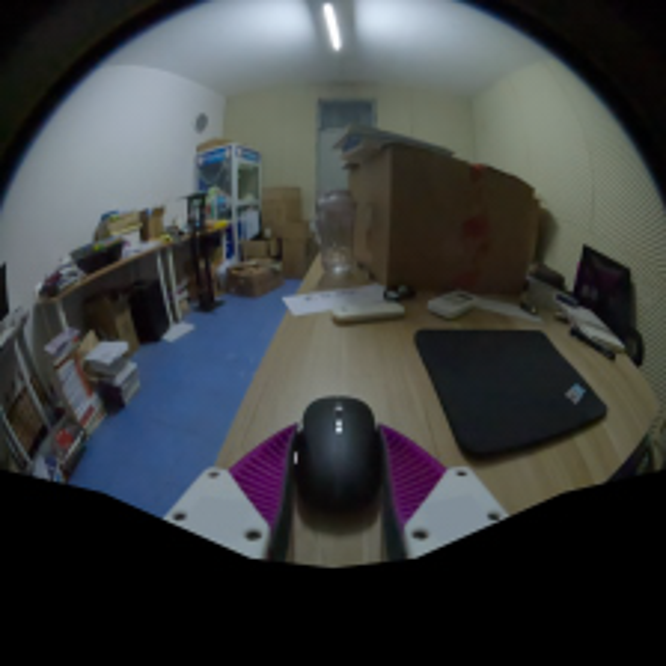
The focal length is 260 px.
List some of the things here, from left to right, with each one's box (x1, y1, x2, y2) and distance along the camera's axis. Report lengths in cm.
- black computer tower: [131, 279, 169, 342], 167.6 cm
- large cardboard box: [226, 259, 282, 297], 256.4 cm
- large cardboard box: [262, 187, 303, 238], 288.1 cm
- white paper sheet: [282, 282, 384, 315], 45.4 cm
- large cardboard box: [282, 238, 318, 279], 305.9 cm
- white electronic device: [333, 300, 404, 324], 38.8 cm
- large cardboard box: [348, 146, 538, 294], 45.8 cm
- black mouse pad: [416, 330, 607, 455], 23.0 cm
- white electronic device: [428, 291, 476, 318], 42.5 cm
- white paper sheet: [476, 297, 541, 324], 47.0 cm

